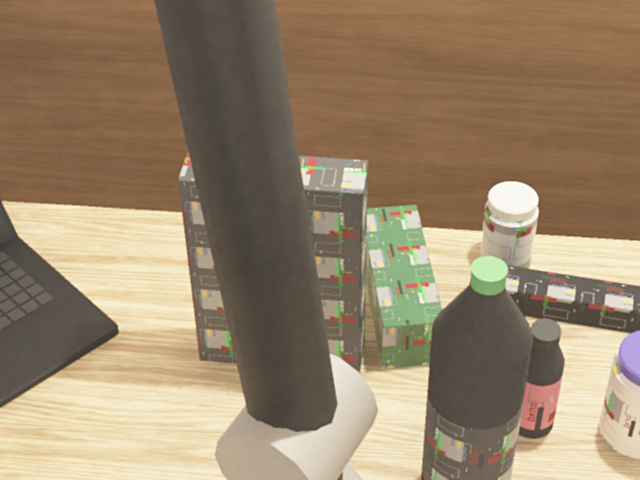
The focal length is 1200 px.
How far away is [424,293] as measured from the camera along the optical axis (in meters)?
1.317

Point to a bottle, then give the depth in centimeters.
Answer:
(476,380), 102.3 centimeters

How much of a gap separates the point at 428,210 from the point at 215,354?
0.639 metres

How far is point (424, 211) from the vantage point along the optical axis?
1875 mm

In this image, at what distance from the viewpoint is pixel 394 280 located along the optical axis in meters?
1.333

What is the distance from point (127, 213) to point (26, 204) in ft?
0.438

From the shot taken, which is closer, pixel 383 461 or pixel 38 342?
pixel 383 461

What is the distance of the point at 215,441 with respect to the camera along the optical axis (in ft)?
4.118

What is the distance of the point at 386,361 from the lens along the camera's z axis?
1.318 m

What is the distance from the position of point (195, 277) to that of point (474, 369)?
35.7cm

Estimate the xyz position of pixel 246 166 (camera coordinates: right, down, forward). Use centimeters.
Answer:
(-5.2, -5.2, 84.4)

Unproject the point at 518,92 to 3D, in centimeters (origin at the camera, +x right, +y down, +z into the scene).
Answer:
(28.2, -21.0, 170.6)

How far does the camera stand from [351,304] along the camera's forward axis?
124.7cm

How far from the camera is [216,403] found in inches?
50.91

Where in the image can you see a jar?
[510, 224]

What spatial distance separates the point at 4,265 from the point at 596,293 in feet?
2.283

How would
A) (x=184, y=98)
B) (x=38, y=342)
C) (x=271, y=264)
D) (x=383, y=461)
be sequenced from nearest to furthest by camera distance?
1. (x=184, y=98)
2. (x=271, y=264)
3. (x=383, y=461)
4. (x=38, y=342)

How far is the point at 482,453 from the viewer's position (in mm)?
1090

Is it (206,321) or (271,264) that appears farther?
(206,321)
